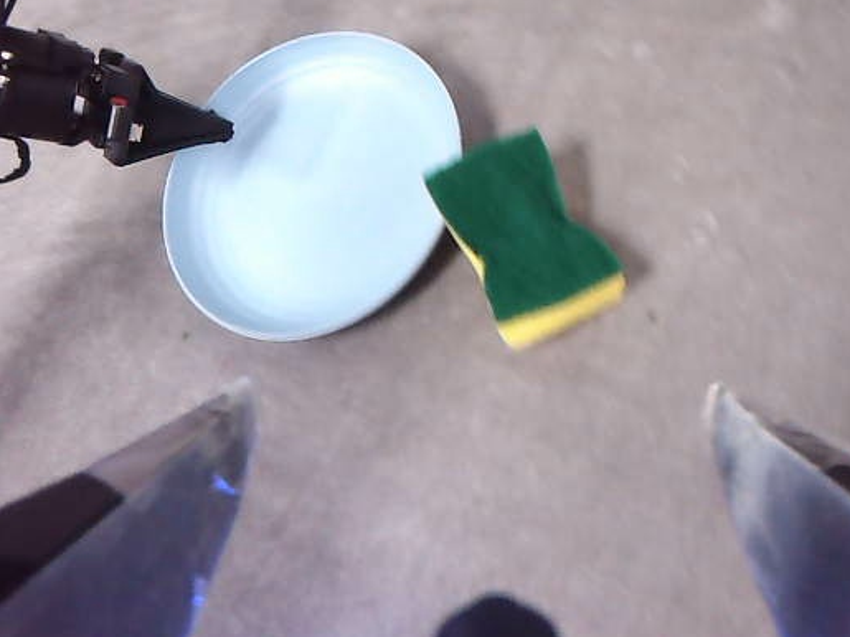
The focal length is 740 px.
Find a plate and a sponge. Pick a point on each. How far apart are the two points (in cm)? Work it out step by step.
Plate: pixel (301, 221), depth ≈ 47.7 cm
Sponge: pixel (547, 271), depth ≈ 36.2 cm
Gap in the image plane ≈ 15.1 cm
Depth gap = 47.7 - 36.2 = 11.5 cm
Total distance = sqrt(gap in the image plane^2 + depth gap^2) = sqrt(15.1^2 + 11.5^2) = 19.0 cm
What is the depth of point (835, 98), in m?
0.377
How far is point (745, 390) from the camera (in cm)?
33.6
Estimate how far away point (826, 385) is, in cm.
32.4
